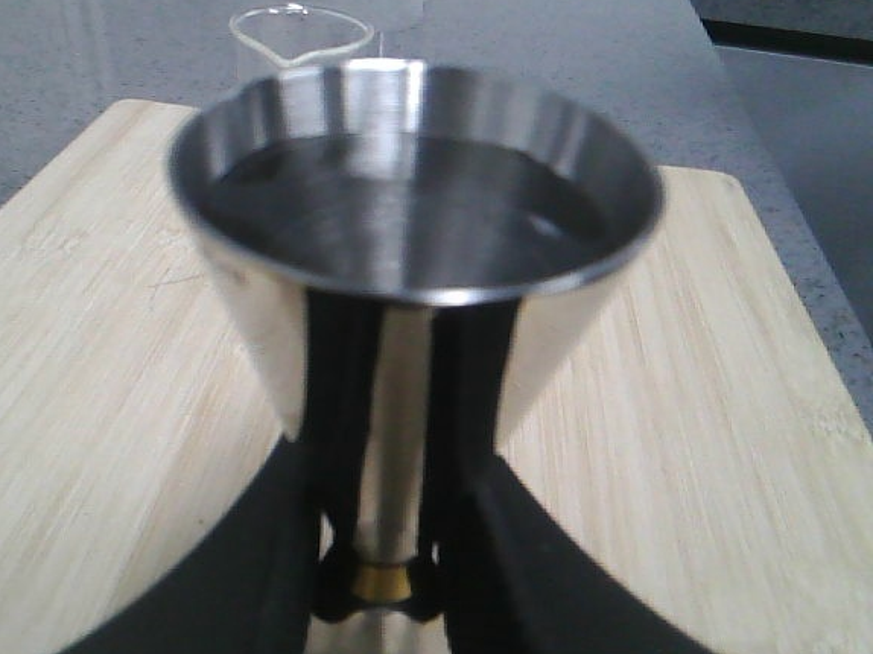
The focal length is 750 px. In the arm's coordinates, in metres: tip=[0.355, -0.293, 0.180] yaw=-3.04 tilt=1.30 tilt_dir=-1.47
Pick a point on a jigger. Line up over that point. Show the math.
Jigger: pixel (414, 227)
Going straight down, the gripper lands at: (376, 591)
Offset right in the image ≈ 0.003 m
Offset up in the image ≈ 0.017 m
Image right, in the arm's axes = (cos(yaw), sin(yaw)) = (cos(-3.04), sin(-3.04)) = (-0.995, -0.101)
Image up, in the arm's axes = (-sin(yaw), cos(yaw)) = (0.101, -0.995)
Move = offset right * image right + offset up * image up = 0.003 * (-0.995, -0.101) + 0.017 * (0.101, -0.995) = (-0.001, -0.017) m
Goal = tip + move = (0.355, -0.293) + (-0.001, -0.017) = (0.354, -0.310) m
Length of the move = sqrt((-0.001)^2 + (-0.017)^2) = 0.017 m
Lined up to begin with (within 0.02 m)? 0.017 < 0.02, so yes
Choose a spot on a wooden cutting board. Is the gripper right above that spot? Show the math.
Wooden cutting board: pixel (87, 422)
Going straight down, the gripper lands at: (376, 591)
Offset right in the image ≈ -0.073 m
Offset up in the image ≈ 0.056 m
Image right, in the arm's axes = (cos(yaw), sin(yaw)) = (cos(-3.04), sin(-3.04)) = (-0.995, -0.101)
Image up, in the arm's axes = (-sin(yaw), cos(yaw)) = (0.101, -0.995)
Move = offset right * image right + offset up * image up = -0.073 * (-0.995, -0.101) + 0.056 * (0.101, -0.995) = (0.078, -0.048) m
Goal = tip + move = (0.355, -0.293) + (0.078, -0.048) = (0.433, -0.341) m
Length of the move = sqrt(0.078^2 + (-0.048)^2) = 0.092 m
Lined up (within 0.02 m)? 0.092 >= 0.02, so no
